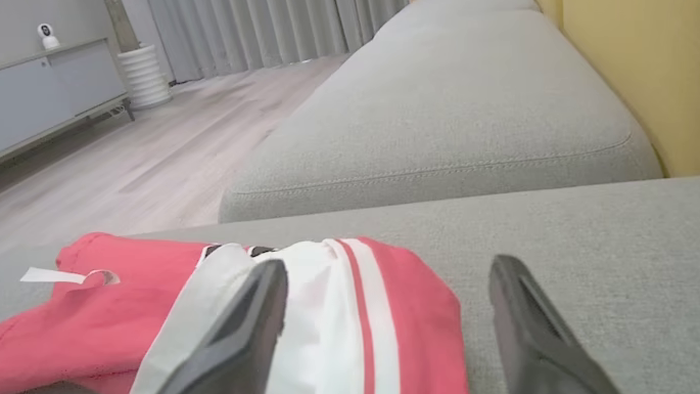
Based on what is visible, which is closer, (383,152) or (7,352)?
(7,352)

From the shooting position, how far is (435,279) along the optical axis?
0.216 m

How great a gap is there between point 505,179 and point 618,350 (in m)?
0.364

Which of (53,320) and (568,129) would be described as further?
(568,129)

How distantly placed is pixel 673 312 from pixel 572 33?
1146 mm

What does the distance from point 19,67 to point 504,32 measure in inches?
93.60

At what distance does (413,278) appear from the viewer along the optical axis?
0.699 ft

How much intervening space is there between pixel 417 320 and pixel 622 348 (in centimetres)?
9.8

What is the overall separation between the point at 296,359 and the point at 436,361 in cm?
5.3

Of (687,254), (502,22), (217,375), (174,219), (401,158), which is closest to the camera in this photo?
(217,375)

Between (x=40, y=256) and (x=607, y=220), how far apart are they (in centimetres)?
52.7

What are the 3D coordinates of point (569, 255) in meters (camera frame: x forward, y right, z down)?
(0.286, 0.129, 0.034)

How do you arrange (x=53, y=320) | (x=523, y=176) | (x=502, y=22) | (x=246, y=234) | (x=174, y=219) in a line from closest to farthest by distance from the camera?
(x=53, y=320) < (x=246, y=234) < (x=523, y=176) < (x=502, y=22) < (x=174, y=219)

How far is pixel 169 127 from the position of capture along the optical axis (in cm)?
282.0

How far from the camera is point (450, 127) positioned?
24.82 inches

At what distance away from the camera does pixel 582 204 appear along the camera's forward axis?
1.154 feet

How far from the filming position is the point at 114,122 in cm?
333.7

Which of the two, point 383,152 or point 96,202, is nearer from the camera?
point 383,152

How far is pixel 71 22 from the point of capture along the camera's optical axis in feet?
10.735

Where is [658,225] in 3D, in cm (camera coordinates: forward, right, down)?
(29.8, 19.1, 1.7)

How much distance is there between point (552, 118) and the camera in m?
0.597

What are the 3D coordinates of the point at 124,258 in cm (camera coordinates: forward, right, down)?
(37.1, -16.3, 4.5)

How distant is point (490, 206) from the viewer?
0.383m
